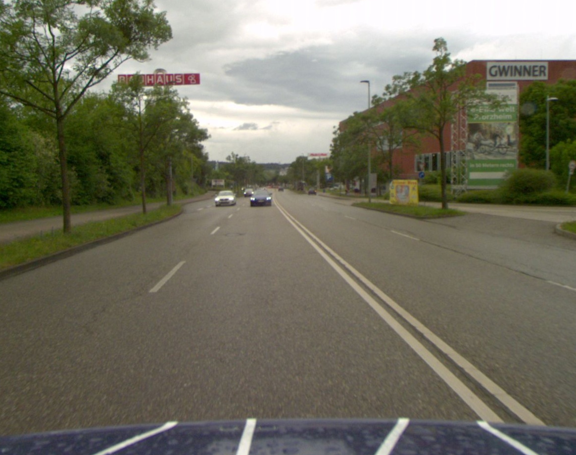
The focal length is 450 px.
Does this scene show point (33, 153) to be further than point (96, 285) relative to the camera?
Yes

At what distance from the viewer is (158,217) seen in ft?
75.2

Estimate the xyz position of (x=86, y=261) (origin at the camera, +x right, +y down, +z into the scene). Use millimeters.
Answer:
(-5041, 845, 10902)

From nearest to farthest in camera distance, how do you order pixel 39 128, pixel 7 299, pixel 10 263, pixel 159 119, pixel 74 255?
1. pixel 7 299
2. pixel 10 263
3. pixel 74 255
4. pixel 159 119
5. pixel 39 128

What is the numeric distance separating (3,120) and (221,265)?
18.9 metres

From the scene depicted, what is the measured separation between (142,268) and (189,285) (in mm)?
2269

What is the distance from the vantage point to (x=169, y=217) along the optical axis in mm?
25238

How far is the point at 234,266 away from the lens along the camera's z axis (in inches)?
385

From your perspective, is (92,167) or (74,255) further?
(92,167)

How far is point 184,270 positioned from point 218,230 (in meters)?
8.57

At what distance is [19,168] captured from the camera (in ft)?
72.0

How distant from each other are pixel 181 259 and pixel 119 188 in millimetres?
28647

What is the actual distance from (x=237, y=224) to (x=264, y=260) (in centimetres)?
1051

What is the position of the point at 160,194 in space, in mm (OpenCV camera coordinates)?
(-15511, -3923, 52962)

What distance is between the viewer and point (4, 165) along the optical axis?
844 inches

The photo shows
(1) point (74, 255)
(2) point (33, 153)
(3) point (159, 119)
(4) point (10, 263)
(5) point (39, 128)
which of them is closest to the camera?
(4) point (10, 263)

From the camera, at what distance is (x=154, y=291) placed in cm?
753

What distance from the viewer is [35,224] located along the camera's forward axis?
19570 millimetres

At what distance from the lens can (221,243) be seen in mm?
13865

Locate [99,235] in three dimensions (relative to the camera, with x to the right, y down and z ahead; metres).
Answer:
(-6.29, 0.28, 14.51)

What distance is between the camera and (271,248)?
487 inches

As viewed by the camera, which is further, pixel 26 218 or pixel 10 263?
pixel 26 218

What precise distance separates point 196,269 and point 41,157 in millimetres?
20462
